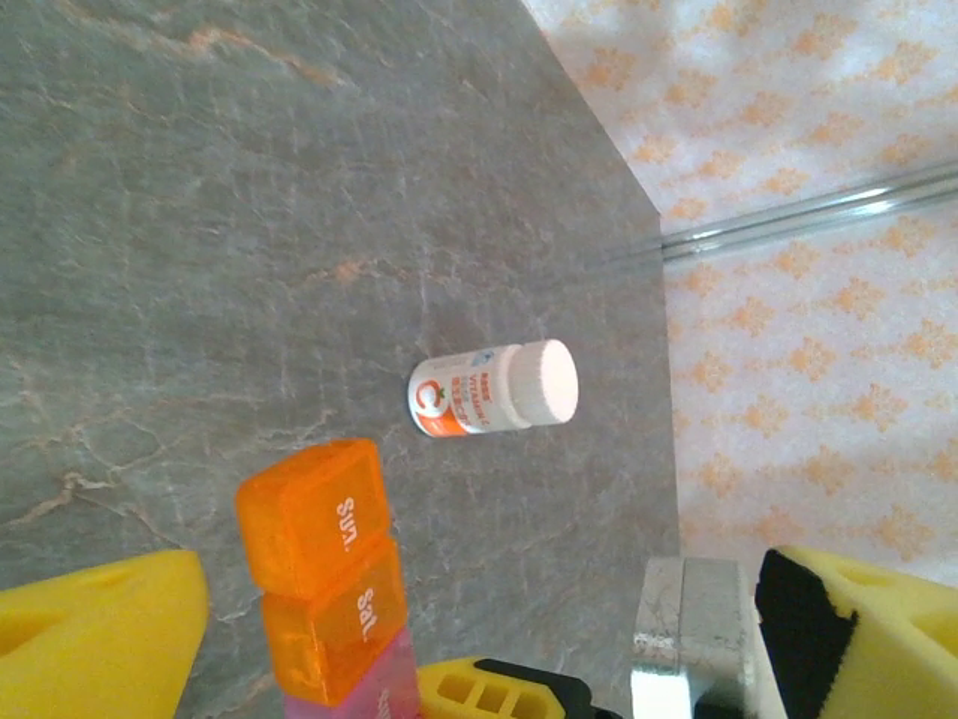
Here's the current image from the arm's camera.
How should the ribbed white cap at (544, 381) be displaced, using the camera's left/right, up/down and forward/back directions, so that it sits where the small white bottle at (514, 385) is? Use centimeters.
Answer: left: 1.3 centimetres, then down: 0.2 centimetres, then forward: 0.6 centimetres
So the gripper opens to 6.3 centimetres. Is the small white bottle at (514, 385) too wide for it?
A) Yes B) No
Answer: B
